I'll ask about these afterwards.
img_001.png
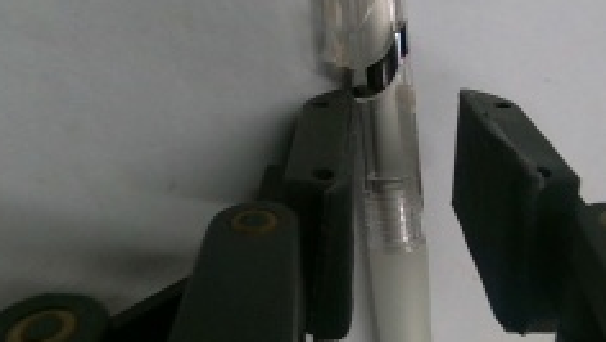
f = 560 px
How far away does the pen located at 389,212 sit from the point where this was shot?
3.8 in.

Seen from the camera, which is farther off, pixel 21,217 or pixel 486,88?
Pixel 486,88.

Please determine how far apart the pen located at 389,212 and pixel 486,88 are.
2.0 in.

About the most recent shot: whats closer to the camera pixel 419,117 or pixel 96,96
Pixel 96,96.

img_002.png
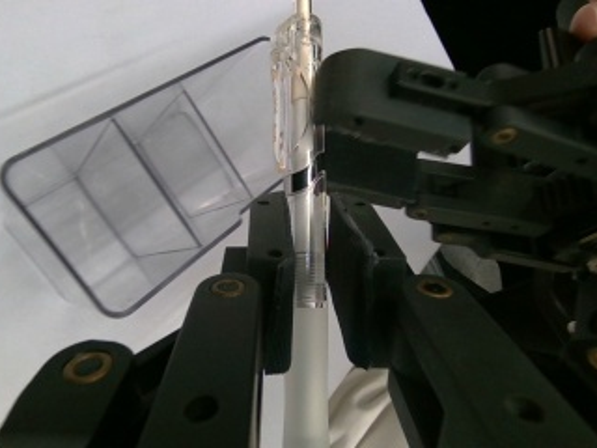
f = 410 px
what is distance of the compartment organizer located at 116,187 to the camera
9.2 in.

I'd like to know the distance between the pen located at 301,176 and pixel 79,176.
6.8 in.

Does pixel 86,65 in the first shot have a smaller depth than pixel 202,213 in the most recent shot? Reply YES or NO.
YES.

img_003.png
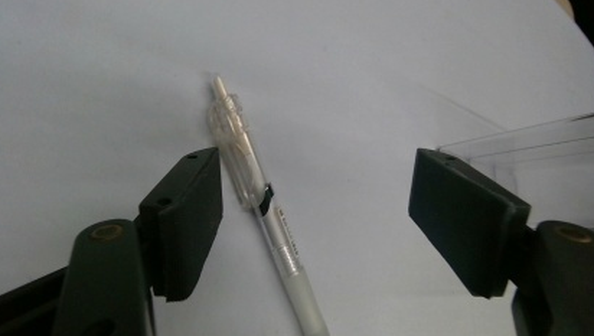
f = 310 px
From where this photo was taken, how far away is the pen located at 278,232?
5.9 in.

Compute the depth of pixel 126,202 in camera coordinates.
4.8 in.

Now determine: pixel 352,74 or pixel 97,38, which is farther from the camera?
Pixel 352,74.

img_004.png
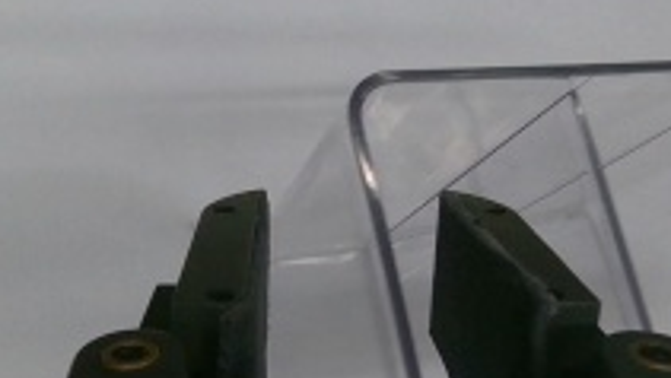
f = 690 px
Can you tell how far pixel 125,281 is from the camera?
7.1 in.

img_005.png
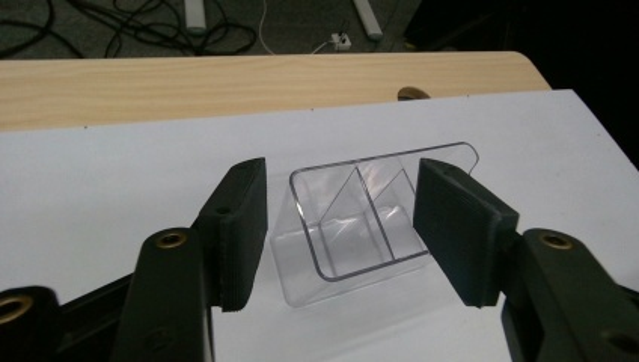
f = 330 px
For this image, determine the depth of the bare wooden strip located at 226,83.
13.6 in.

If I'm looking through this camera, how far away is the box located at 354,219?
11.3 in.

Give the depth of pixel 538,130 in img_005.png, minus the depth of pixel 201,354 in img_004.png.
13.1 in.

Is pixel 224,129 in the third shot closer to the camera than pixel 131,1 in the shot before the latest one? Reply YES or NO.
YES.

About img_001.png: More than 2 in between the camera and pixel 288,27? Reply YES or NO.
YES.

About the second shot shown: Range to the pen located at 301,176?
4.0 in.

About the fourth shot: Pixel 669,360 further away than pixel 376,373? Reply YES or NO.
NO.

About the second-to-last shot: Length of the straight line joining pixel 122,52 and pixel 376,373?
4.7 in.

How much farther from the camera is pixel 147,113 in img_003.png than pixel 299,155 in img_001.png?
2.0 in.

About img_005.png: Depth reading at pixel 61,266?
8.7 in.

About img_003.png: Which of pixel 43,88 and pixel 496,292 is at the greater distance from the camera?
Pixel 43,88.

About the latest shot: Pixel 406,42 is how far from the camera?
55.4 in.

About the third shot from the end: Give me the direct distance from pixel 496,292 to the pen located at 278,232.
3.7 in.

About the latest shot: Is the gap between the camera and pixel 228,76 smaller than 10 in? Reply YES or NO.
NO.

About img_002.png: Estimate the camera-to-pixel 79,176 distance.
8.7 in.

